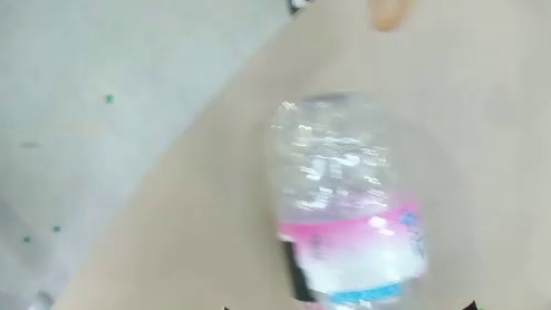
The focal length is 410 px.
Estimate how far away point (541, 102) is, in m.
0.189
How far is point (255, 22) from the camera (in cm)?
96.7
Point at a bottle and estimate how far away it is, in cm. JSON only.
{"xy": [350, 236], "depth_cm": 14.3}
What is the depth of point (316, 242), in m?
0.145
